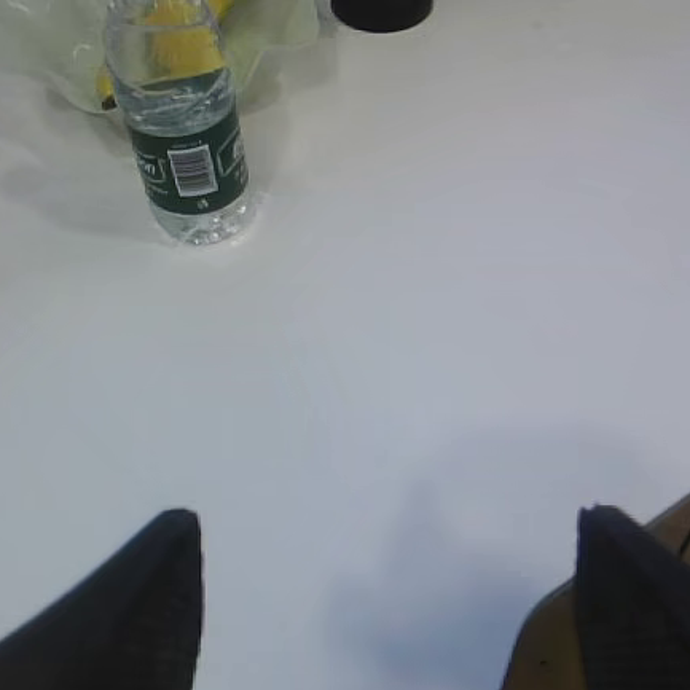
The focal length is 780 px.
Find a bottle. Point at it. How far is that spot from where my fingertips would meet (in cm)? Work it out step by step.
Where the fingertips would meet: at (390, 562), depth ≈ 12.0 cm
Bottle: at (171, 75), depth ≈ 37.6 cm
Ahead = object depth − fingertip depth = 37.6 − 12.0 = 25.6 cm
Right of the fingertips ≈ -10.0 cm
Down from the fingertips ≈ -16.5 cm
Total distance = √(ahead² + right² + down²) = √(25.6² + (-10.0)² + (-16.5)²) = 32.1 cm
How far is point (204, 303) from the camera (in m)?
0.44
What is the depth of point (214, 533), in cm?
35.5
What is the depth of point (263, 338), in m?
0.42
